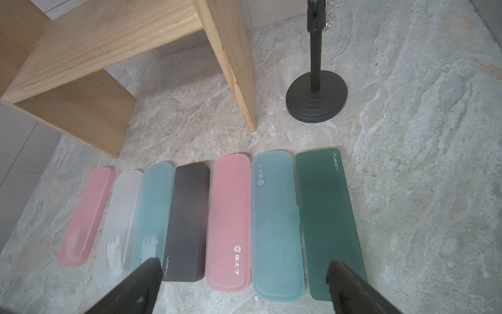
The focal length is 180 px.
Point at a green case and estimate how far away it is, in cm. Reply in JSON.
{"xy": [326, 215], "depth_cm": 25.7}
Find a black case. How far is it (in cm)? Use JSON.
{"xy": [183, 263], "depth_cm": 29.8}
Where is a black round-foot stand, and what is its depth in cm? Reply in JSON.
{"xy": [316, 96], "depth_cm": 33.5}
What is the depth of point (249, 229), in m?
0.29
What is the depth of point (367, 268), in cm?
23.9
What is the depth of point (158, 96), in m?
0.52
